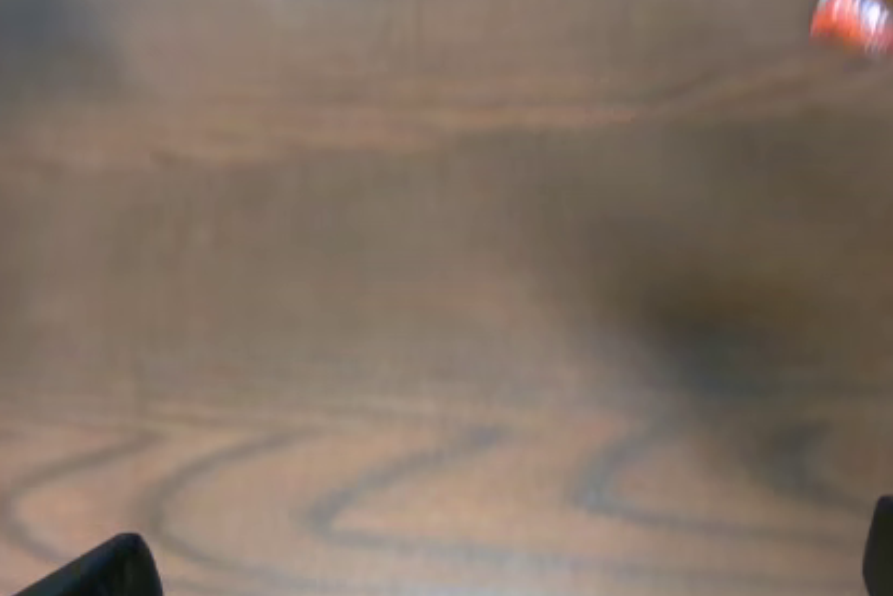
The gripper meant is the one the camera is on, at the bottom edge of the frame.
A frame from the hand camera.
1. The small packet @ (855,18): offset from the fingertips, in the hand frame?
right: 8.1 in, then up: 2.5 in, then forward: 14.2 in
